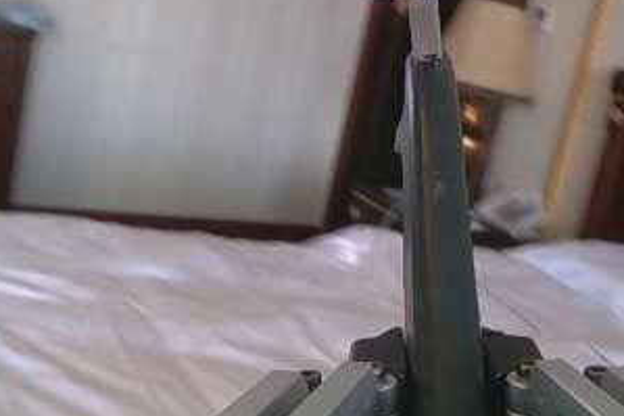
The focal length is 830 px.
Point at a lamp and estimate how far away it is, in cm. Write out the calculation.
Location: (489, 34)
Opposite edges: (490, 1), (490, 93)
Size in pixels = 93 - 1 = 92 px
Real size ~ 33.1 cm
Distance from the camera = focal length * real size / size in pixels = 830 * 33.1 / 92 = 298.6 cm
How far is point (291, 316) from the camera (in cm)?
150.7
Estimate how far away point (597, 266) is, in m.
2.217
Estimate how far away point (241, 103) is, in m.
3.957
